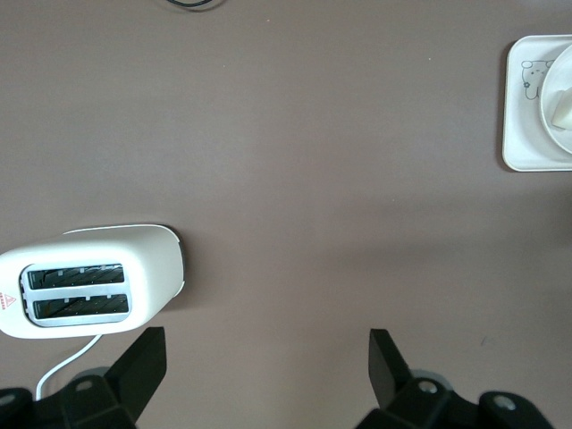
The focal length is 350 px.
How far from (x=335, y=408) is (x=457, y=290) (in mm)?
313

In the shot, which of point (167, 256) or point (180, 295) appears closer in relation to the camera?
point (167, 256)

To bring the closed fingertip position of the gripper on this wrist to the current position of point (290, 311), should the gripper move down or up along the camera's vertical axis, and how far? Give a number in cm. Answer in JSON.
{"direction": "down", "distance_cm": 10.5}

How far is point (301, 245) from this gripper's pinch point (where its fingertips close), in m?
0.45

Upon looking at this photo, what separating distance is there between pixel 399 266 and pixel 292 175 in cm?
25.0

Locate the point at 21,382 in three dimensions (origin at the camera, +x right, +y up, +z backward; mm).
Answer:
(-490, -300, -632)

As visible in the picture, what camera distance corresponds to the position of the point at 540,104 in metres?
0.57

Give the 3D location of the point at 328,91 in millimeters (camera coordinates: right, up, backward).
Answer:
(67, 214, -583)

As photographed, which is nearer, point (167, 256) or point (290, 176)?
point (167, 256)

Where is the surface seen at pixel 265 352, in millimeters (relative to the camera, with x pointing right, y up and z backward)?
(-42, -245, -631)

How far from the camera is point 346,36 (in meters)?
0.57

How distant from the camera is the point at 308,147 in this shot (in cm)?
59.3

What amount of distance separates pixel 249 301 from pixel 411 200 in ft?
1.10

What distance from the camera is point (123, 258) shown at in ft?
1.51

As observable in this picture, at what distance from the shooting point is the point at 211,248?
611 mm

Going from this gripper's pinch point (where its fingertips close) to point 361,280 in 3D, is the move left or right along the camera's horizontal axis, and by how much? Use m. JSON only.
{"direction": "right", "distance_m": 0.140}

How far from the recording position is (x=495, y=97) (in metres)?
0.58

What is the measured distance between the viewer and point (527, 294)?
62.2 cm

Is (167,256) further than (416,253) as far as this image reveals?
No

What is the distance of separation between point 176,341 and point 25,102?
0.49 meters

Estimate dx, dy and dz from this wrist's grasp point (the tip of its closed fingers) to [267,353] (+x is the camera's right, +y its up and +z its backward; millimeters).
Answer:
(-28, -185, -467)

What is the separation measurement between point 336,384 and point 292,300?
0.18 m

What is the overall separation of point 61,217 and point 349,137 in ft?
1.71

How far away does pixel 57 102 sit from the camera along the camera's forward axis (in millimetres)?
583

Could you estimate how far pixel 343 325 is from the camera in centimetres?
62.6
